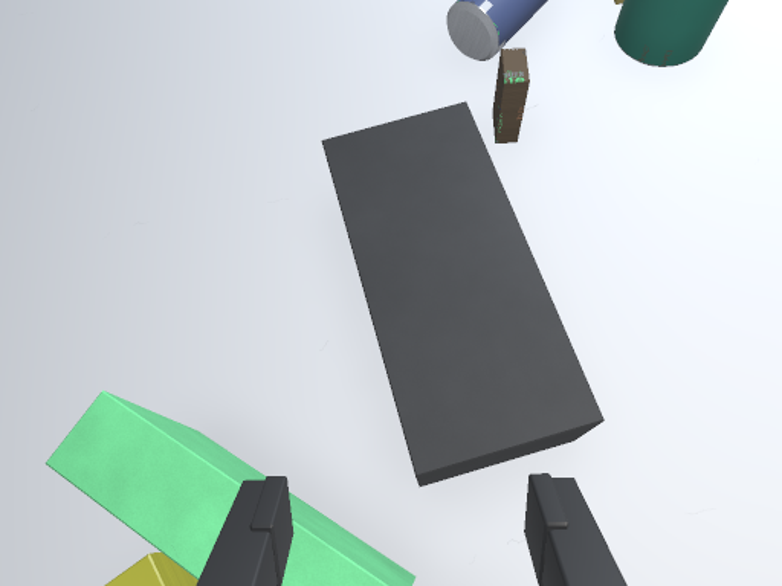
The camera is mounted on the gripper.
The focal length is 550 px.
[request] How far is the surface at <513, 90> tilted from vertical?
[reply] about 1 degree
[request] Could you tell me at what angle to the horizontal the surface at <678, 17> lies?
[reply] about 90 degrees
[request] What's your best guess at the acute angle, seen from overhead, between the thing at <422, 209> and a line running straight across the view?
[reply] about 75 degrees
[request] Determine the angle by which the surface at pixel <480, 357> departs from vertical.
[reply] about 90 degrees
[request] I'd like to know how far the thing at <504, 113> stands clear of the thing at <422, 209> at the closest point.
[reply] about 33 mm
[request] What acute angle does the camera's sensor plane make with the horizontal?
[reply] about 24 degrees
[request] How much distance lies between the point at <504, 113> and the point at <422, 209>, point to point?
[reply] about 127 mm
